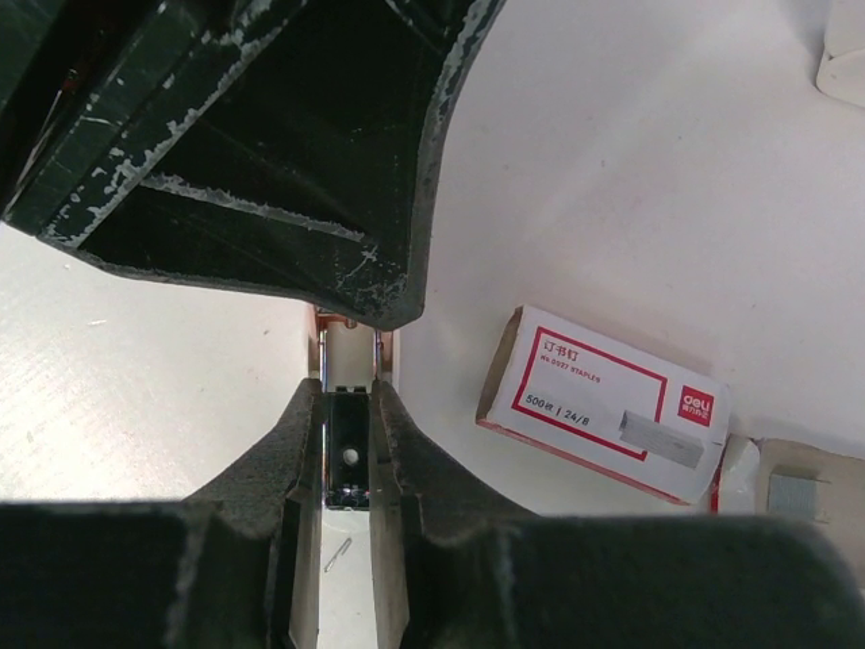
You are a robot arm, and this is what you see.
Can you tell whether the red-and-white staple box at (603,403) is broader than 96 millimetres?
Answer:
No
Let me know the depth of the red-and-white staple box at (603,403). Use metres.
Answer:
0.168 metres
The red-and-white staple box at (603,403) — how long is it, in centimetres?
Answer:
7.1 centimetres
